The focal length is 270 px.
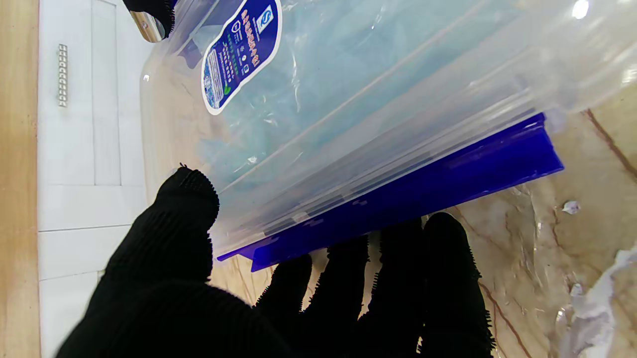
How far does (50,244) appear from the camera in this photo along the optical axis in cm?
28.3

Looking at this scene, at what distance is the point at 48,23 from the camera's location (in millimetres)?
313

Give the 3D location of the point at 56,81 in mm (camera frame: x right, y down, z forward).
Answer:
(-295, -123, 310)

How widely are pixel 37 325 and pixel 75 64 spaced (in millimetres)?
293

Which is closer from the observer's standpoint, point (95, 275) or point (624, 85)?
point (624, 85)

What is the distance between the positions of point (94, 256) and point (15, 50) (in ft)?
0.787

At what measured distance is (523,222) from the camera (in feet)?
0.356

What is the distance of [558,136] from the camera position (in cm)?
10.2

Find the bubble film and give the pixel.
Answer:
(318, 85)

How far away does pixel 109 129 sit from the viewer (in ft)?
1.111

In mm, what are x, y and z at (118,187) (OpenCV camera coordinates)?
(-239, -1, 335)

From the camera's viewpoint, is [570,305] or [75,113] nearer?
[570,305]

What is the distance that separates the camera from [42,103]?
297 mm

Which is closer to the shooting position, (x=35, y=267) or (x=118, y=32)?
(x=35, y=267)

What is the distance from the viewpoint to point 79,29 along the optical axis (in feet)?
1.095

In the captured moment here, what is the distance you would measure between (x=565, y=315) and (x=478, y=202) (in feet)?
0.165

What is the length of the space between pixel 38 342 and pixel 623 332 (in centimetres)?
42.6

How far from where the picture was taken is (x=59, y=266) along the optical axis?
0.936ft
